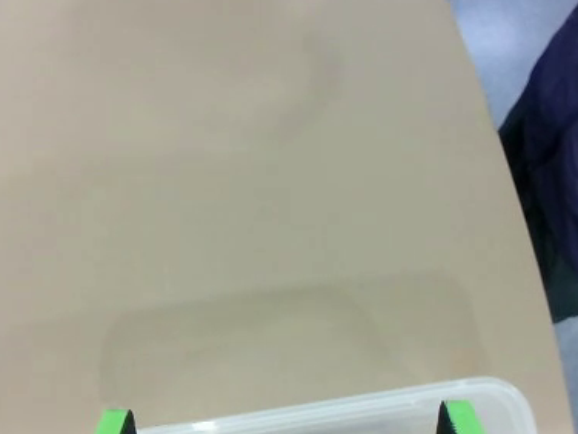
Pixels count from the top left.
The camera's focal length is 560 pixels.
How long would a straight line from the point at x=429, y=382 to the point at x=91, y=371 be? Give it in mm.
298 millimeters

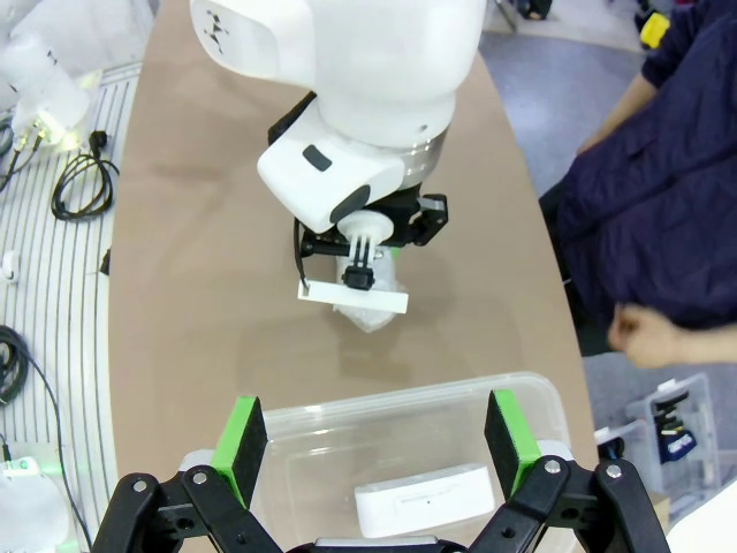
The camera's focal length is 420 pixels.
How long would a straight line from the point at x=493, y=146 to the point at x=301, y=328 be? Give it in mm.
374 millimeters

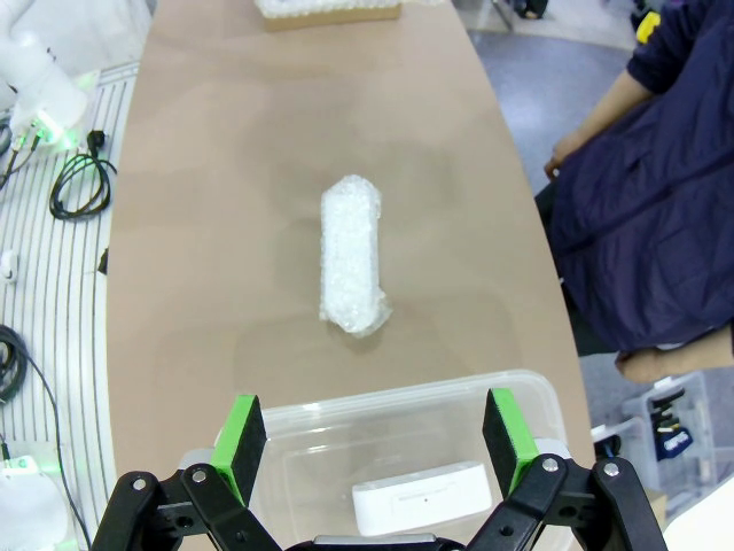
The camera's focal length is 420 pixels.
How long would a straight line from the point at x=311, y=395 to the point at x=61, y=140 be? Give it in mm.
773 millimeters

